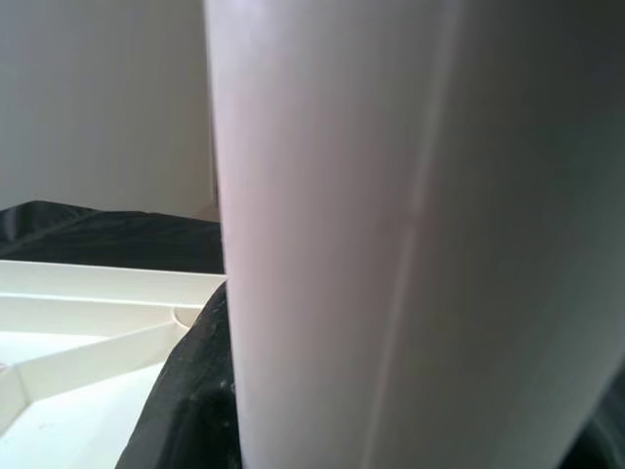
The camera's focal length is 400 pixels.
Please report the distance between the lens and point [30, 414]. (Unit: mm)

238

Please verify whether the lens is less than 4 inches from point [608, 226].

Yes

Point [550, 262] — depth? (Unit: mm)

54

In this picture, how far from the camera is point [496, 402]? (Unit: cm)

6.4

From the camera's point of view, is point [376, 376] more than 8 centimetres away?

No

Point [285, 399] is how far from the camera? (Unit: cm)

6.5

